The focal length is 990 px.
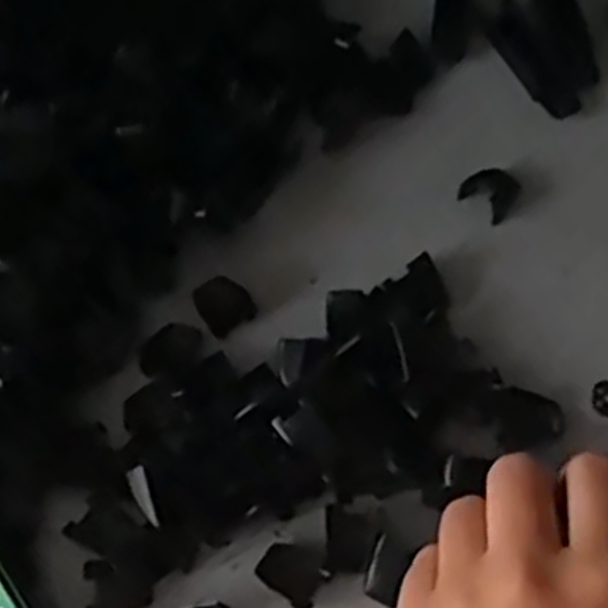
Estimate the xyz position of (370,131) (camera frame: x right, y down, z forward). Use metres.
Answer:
(0.027, -0.070, 0.415)

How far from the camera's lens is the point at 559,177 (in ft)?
1.298

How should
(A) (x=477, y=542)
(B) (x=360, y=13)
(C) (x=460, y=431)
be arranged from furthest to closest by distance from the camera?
(B) (x=360, y=13) > (C) (x=460, y=431) > (A) (x=477, y=542)

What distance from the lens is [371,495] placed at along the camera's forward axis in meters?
0.339

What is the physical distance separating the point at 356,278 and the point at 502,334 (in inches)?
2.32

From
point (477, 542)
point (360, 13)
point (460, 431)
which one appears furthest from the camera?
point (360, 13)

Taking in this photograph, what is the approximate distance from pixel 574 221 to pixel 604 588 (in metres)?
0.167

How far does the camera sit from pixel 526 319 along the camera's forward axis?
0.369 m

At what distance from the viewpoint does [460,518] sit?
0.988ft

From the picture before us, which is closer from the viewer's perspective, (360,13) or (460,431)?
(460,431)

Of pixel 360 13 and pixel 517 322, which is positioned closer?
pixel 517 322

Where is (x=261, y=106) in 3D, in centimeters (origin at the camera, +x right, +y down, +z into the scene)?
(-1.7, -7.7, 40.1)

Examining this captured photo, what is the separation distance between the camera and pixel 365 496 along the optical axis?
33.9cm

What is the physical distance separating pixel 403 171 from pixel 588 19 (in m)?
0.107

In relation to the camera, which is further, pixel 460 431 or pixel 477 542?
pixel 460 431

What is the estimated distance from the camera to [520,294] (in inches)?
14.71

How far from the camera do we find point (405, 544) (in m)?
0.330

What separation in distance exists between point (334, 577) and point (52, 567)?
0.310 feet

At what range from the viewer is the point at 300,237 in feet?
1.275

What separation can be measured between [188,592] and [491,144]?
214 millimetres

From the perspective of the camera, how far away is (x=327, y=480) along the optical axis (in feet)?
1.090

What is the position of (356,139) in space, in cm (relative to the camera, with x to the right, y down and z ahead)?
(2.1, -6.7, 41.3)

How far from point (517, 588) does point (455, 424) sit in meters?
0.092
